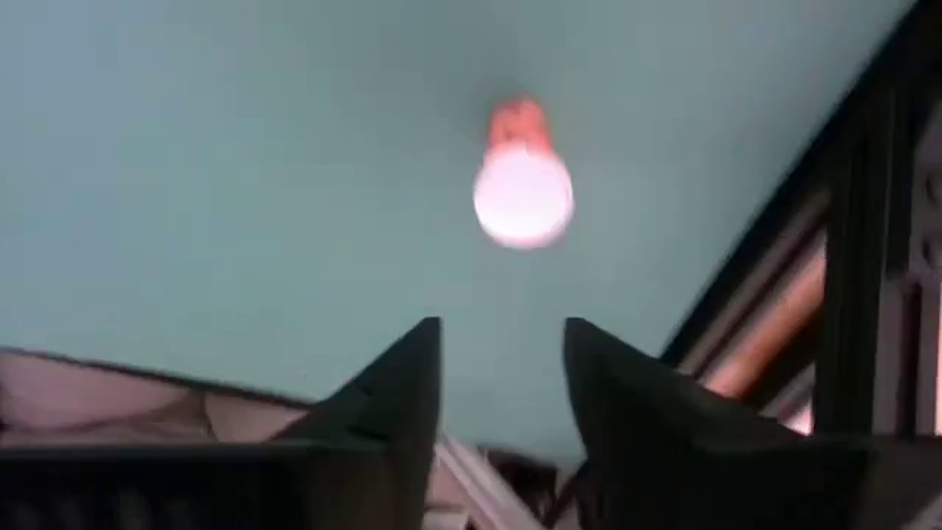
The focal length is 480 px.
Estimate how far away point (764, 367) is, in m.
0.22
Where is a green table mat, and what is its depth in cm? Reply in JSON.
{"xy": [221, 175], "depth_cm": 19.0}
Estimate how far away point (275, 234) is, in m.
0.21
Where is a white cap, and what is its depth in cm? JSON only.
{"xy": [521, 186], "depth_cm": 12.3}
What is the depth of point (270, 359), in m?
0.26
